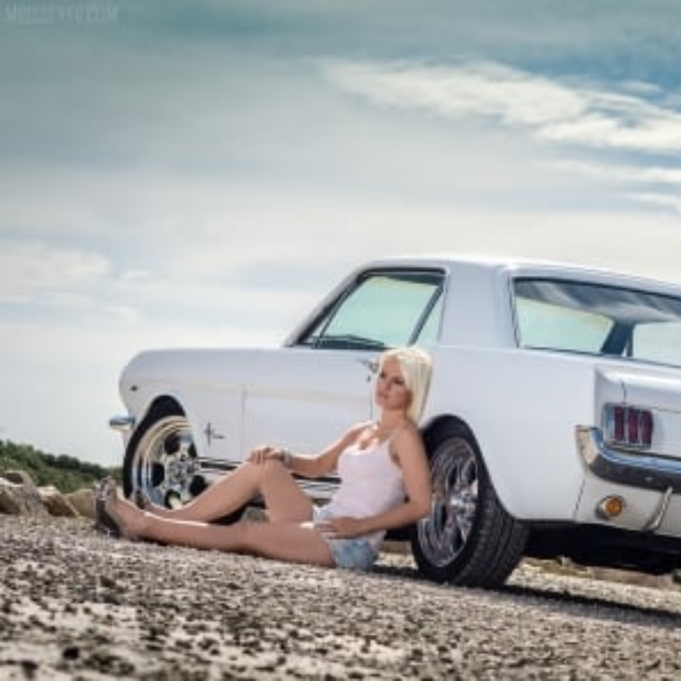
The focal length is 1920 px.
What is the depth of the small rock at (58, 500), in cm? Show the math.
Opposite edges: (38, 488), (78, 516)
True size ≈ 37.9 cm
Size in the image = √((78 − 38)² + (516 − 488)²) = 49 px
Distance from the camera = focal length × true size / size in the image = 1920 × 37.9 / 49 = 1485.1 cm
